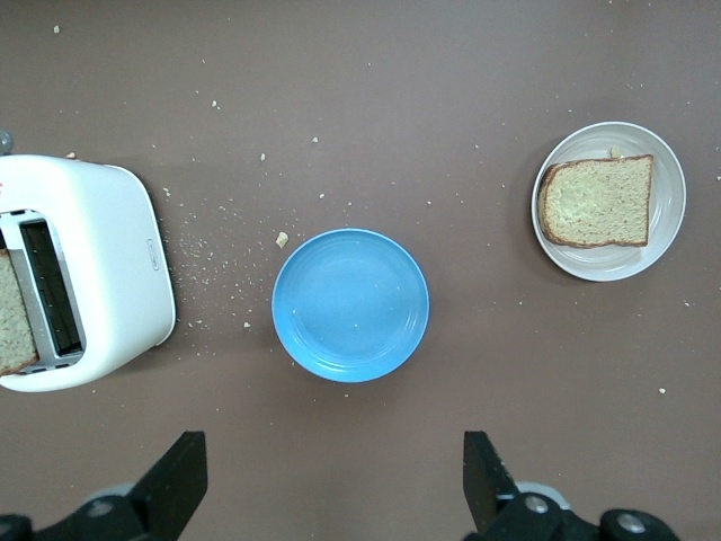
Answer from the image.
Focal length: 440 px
Pick the blue plate at (349, 304) as your reference: is the beige plate at (671, 227) to the left or to the right in the frame?
A) right B) left
Answer: A
Centring the white toaster at (113, 258) horizontally in the frame: does it need to travel right or left?
A) left B) right
Answer: B
Is the blue plate at (349, 304) under 0.092 meters across?
A) No B) Yes
Answer: A
